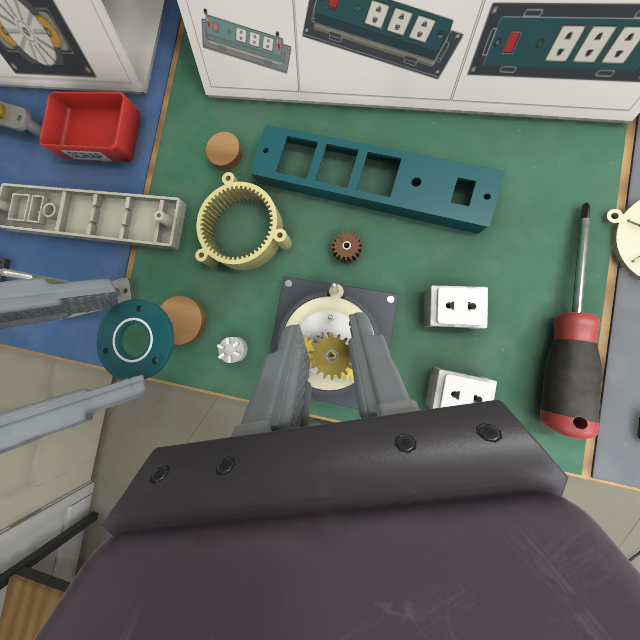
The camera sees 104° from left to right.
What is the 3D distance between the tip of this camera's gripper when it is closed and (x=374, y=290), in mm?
107

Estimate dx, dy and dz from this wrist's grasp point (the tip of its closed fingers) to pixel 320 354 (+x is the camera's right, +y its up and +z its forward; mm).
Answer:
(-5, -10, 1)

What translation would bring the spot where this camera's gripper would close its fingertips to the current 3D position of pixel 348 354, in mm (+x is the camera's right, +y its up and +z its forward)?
(12, -10, -1)

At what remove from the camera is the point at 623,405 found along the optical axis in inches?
8.42

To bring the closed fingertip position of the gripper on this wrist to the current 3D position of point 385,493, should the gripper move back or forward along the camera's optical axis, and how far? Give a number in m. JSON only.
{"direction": "back", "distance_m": 0.106}

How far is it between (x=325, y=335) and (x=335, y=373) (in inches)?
0.95

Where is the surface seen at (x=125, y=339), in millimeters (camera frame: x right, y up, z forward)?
(-217, -22, 276)

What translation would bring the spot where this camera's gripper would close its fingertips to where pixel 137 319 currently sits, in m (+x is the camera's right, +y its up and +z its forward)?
(-0.134, 0.012, 0.021)

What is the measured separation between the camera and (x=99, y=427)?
3.891ft

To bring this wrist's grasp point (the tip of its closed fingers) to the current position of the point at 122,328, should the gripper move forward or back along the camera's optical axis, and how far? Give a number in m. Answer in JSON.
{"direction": "forward", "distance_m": 0.022}

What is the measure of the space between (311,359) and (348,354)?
0.02 m

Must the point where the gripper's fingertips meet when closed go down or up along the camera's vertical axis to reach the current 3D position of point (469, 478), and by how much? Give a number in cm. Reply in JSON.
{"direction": "down", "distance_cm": 1.8}

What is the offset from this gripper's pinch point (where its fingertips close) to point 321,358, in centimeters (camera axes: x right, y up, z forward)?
(-0.4, -1.3, 0.1)

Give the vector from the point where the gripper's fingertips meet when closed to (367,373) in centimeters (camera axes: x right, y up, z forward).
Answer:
(1.3, -0.9, -5.8)

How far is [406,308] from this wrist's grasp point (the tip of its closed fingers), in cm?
12.1

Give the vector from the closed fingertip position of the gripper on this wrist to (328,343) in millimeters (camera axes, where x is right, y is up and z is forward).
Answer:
(0, -3, 1)

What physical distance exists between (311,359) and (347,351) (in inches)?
0.91

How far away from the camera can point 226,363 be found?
0.852 feet

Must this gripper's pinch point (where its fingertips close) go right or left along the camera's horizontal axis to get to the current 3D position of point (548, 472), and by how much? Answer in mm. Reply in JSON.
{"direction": "right", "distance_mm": 36}

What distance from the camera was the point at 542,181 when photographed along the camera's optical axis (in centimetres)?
23.4
